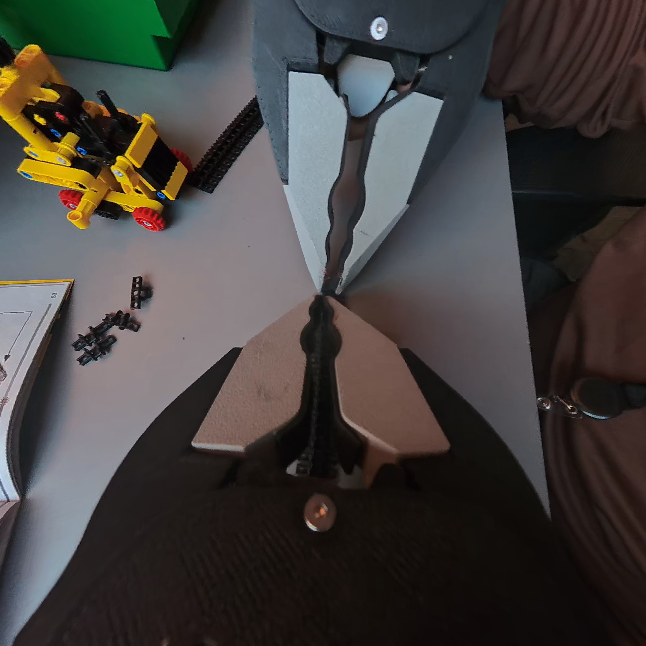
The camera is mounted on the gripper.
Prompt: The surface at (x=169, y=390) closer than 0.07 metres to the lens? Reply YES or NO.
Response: NO

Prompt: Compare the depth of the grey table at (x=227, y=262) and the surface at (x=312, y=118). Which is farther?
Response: the grey table at (x=227, y=262)

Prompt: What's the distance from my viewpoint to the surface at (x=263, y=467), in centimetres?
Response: ~6.3 centimetres

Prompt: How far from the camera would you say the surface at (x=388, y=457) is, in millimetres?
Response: ~64 millimetres

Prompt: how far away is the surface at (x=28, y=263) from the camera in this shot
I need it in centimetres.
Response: ~17.0 centimetres

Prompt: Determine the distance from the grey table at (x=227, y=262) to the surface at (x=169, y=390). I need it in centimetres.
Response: ~8.5 centimetres

